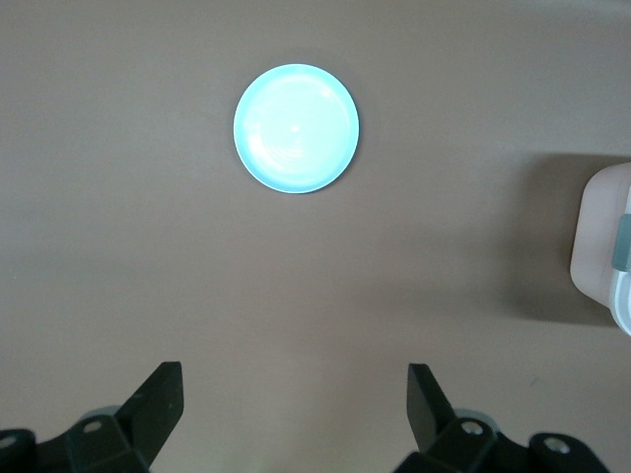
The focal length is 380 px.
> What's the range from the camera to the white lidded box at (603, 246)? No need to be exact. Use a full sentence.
The white lidded box at (603, 246) appears at a camera distance of 48 cm.
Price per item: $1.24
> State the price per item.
$1.24
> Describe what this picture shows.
A round, pale blue dish-like object sits on a plain greyish surface, with part of a white container with a blue-green clip at the right edge and two black gripper fingers at the bottom.
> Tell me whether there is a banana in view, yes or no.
No, there is no banana in view.
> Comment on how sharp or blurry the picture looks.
The picture is reasonably sharp, with clear edges on the main objects.
